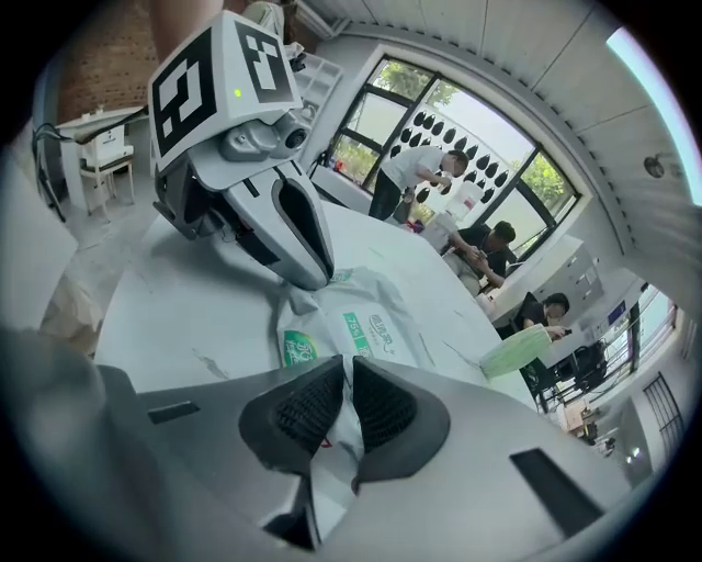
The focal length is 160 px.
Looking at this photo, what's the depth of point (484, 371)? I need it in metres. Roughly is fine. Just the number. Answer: 0.23
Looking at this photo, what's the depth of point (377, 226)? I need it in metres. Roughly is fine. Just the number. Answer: 0.42
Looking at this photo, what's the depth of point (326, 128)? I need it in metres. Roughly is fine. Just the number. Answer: 2.12
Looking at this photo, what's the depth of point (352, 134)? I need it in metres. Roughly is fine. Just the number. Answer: 2.19
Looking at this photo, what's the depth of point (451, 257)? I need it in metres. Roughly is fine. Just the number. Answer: 1.52
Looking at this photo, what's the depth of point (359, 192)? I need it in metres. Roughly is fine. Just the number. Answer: 2.30
